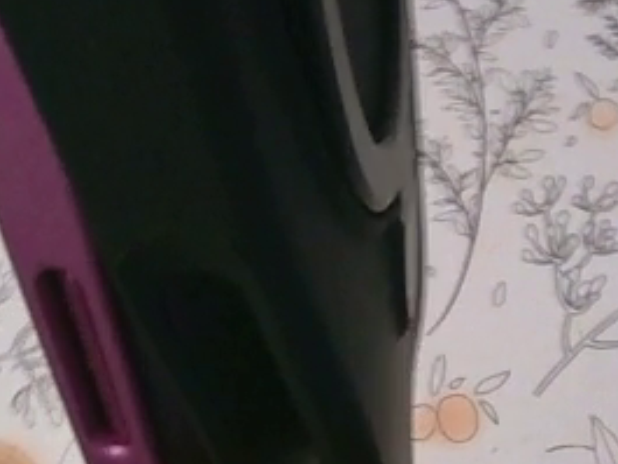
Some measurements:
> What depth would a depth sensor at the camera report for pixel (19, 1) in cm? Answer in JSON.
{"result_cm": 5.6}
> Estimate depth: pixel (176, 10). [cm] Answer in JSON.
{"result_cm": 5.7}
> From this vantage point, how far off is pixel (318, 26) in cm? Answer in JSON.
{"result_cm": 6.7}
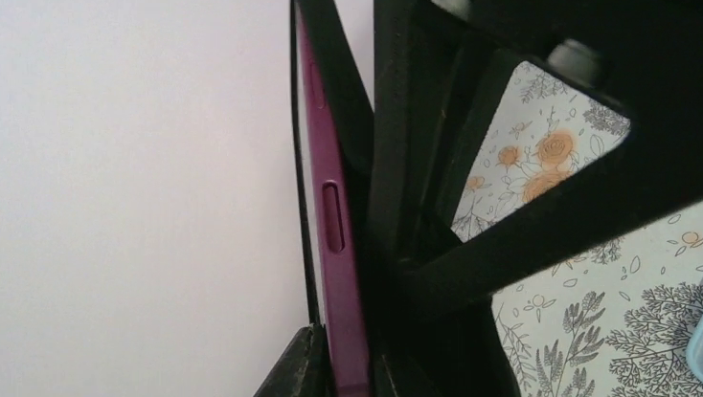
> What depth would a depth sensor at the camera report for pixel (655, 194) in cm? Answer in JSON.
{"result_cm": 4.8}
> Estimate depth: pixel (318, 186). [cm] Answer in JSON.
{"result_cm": 9.3}
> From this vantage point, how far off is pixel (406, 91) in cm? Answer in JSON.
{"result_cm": 7.4}
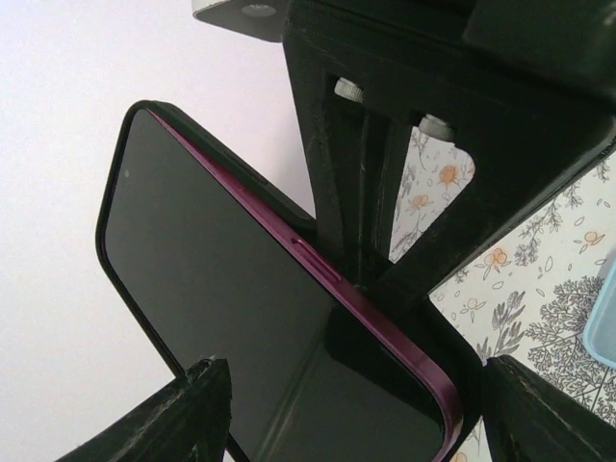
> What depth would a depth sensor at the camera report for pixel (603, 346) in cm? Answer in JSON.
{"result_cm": 22.7}
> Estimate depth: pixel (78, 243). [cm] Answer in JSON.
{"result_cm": 34.1}
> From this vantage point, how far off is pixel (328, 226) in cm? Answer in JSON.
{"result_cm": 10.5}
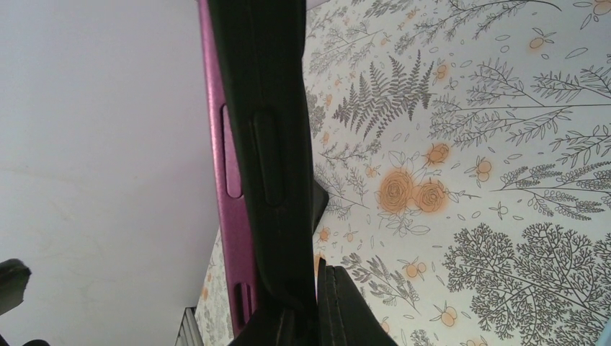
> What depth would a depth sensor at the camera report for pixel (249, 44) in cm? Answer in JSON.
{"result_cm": 4.8}
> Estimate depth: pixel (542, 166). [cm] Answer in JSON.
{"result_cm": 20.8}
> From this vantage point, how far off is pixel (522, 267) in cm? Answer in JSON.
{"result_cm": 20.6}
